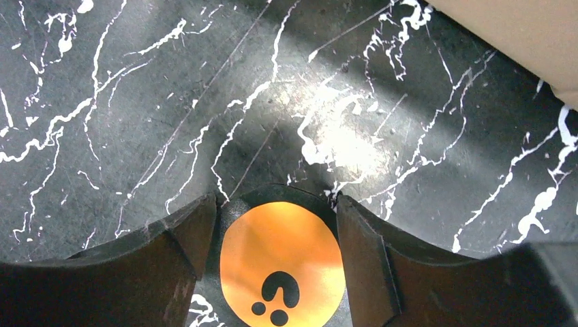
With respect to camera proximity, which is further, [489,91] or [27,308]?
[489,91]

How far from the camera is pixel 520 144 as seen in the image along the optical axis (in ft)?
0.494

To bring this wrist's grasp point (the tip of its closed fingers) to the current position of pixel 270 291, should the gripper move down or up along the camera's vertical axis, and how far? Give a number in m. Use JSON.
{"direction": "down", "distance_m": 0.048}

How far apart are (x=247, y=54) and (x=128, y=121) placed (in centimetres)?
6.9

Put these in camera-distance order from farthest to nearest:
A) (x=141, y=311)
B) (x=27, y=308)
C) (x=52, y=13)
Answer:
(x=52, y=13) → (x=141, y=311) → (x=27, y=308)

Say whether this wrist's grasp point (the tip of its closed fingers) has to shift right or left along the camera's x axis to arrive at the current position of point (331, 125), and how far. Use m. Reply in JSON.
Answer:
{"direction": "right", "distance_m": 0.029}

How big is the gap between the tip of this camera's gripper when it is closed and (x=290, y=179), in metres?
0.014

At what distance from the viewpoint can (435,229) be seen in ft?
0.510

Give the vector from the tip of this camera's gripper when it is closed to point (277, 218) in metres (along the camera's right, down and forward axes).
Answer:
(0.002, 0.009, 0.001)

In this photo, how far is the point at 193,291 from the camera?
4.48 inches

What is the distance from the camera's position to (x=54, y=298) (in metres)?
0.050

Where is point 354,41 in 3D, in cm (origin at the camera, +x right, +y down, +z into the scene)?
(3.2, -6.1, 14.4)

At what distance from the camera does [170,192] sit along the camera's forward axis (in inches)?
6.00

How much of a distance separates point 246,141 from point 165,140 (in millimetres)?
41

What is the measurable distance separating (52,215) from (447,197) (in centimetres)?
20.7

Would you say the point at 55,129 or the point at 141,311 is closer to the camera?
the point at 141,311

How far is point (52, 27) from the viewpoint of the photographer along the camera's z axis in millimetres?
143

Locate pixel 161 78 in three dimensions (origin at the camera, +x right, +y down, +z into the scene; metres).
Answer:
(-0.063, -0.044, 0.146)

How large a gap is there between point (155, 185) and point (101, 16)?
8.7 centimetres

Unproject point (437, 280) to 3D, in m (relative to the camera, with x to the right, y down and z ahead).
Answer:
(0.025, 0.020, 0.050)

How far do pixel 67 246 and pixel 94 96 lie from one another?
0.081 meters

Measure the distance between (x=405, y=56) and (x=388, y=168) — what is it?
0.056 metres

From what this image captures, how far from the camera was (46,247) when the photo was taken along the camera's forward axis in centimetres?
15.5

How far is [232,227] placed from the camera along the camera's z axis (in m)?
0.151

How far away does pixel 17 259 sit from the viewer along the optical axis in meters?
0.156

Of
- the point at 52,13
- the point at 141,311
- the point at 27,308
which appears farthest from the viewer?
the point at 52,13

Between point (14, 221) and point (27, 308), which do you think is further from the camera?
point (14, 221)
